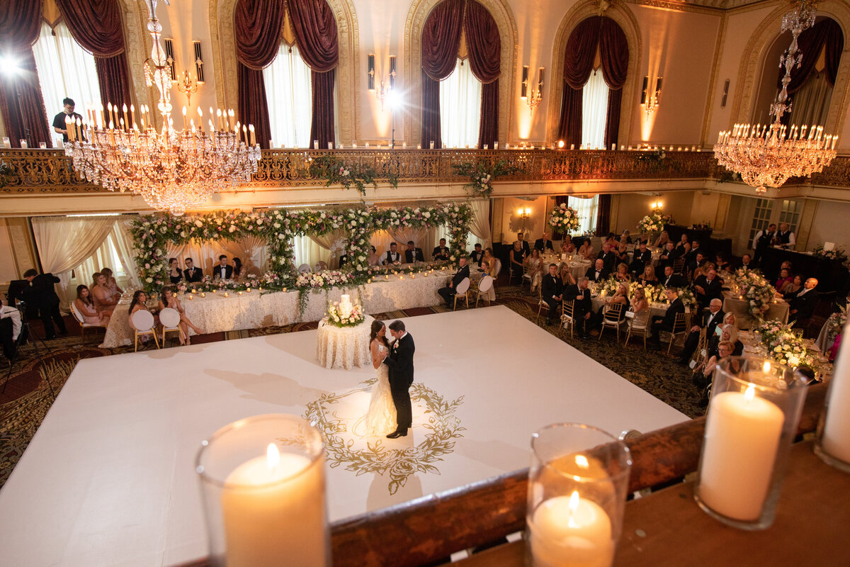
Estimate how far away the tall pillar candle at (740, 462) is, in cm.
93.2
